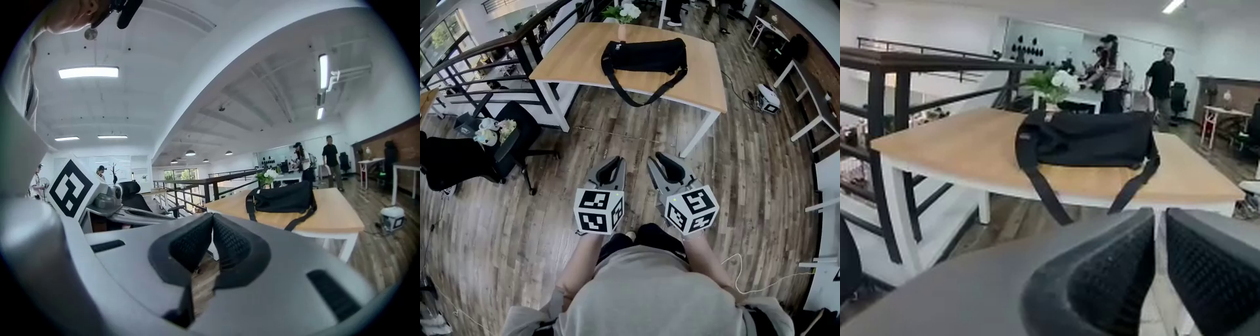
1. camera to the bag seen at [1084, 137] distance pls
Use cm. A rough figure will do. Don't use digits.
seventy-seven centimetres
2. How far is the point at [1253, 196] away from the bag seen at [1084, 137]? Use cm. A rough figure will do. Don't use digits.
one hundred eighty-six centimetres
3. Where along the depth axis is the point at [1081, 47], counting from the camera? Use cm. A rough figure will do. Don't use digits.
five hundred fifty-three centimetres
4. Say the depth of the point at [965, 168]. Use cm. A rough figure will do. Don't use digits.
seventy-two centimetres
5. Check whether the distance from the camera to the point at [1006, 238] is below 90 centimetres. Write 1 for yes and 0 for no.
0
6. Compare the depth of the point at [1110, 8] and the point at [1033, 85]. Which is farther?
the point at [1110, 8]
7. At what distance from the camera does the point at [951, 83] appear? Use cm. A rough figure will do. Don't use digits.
six hundred four centimetres
